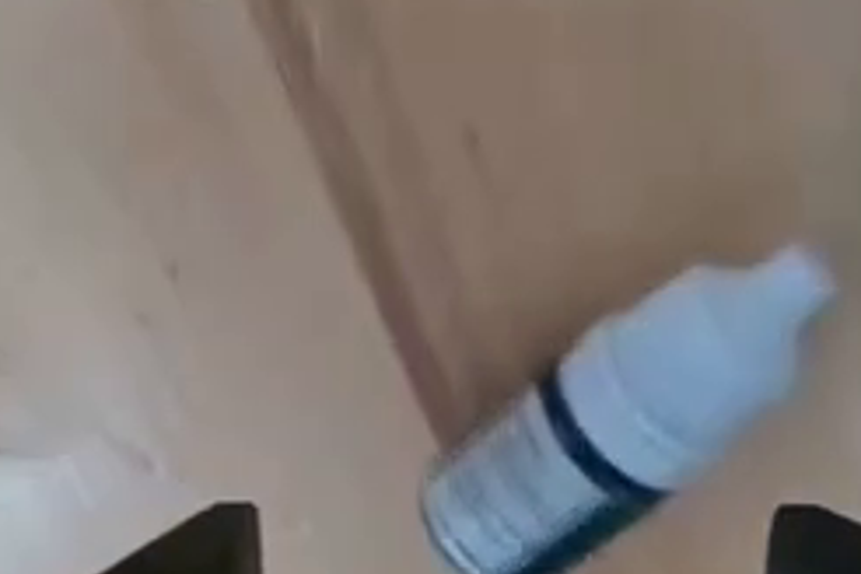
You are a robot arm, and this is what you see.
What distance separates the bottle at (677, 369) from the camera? Roughly 12.1 centimetres from the viewpoint.
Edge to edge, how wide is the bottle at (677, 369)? Close to 2.0 centimetres.
